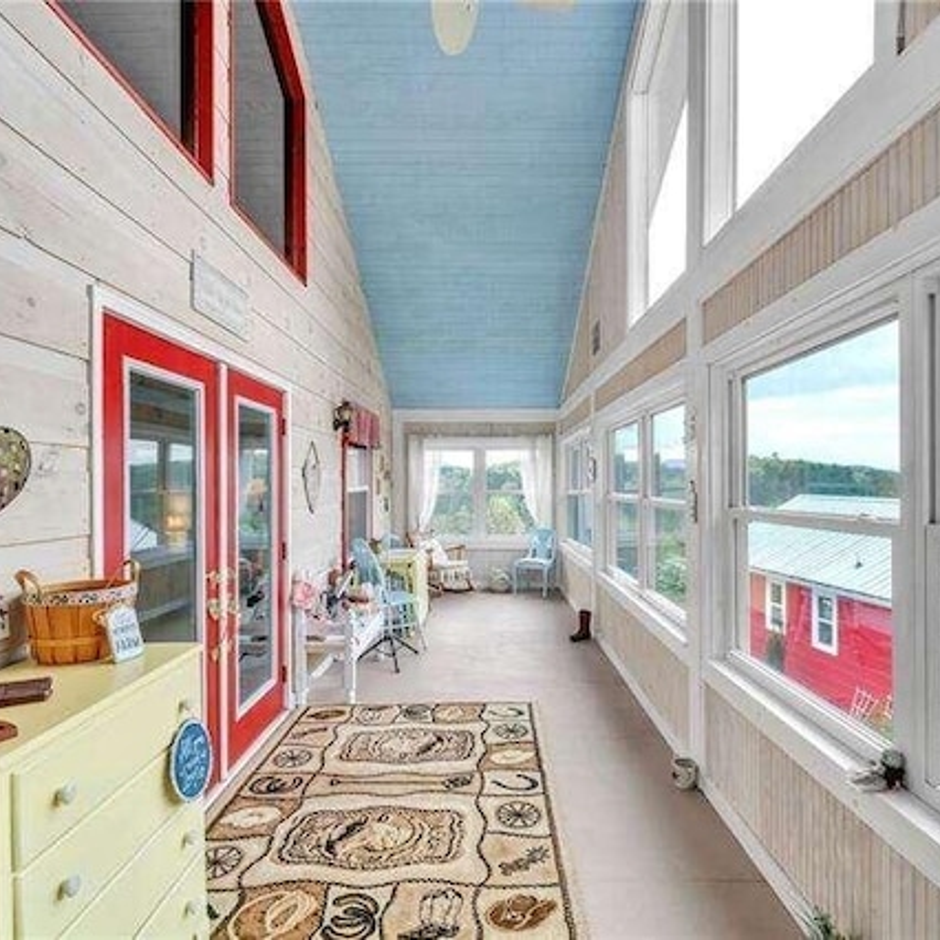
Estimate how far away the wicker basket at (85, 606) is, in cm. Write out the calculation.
Endpoints: (15, 575), (140, 575)
Physical size: about 29.3 cm
Size in the image = 140 - 15 = 125 px
Focal length: about 620 px
Depth = focal length * physical size / size in the image = 620 * 29.3 / 125 = 145.3 cm
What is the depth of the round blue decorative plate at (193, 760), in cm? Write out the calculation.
Endpoints: (189, 718), (189, 802)
Physical size: about 20.3 cm
Size in the image = 802 - 718 = 84 px
Depth = focal length * physical size / size in the image = 620 * 20.3 / 84 = 149.8 cm
